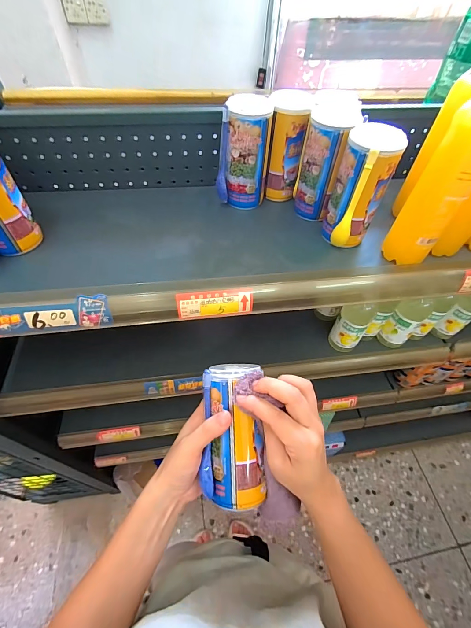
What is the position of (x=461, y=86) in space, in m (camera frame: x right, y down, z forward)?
(0.278, -0.279, 0.363)

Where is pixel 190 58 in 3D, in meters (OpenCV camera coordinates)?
(-0.231, -1.321, 1.530)

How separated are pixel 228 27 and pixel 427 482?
2.393 meters

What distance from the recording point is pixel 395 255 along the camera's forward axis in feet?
1.360

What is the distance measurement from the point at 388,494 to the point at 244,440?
4.657ft

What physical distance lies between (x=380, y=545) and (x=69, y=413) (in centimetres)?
136.4

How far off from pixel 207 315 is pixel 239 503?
0.212 m

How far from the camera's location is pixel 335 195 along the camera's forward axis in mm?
400

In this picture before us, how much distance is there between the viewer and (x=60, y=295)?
1.129ft

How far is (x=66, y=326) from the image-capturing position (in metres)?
0.358

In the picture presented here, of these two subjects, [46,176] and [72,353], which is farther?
[72,353]

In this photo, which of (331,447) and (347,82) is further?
(347,82)

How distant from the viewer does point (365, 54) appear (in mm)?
1876

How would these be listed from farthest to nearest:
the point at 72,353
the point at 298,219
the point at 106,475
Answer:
the point at 106,475 → the point at 72,353 → the point at 298,219

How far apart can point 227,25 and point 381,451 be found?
7.343 ft

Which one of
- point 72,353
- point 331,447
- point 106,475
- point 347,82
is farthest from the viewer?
point 347,82

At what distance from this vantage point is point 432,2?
4.441 ft

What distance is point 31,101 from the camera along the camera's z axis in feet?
2.153

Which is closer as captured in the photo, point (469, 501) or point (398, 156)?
point (398, 156)

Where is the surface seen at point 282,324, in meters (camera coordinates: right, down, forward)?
(0.108, 0.024, 0.673)

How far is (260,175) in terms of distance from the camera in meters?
0.459

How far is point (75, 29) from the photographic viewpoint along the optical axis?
135.6cm

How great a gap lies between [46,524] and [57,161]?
140.6 cm
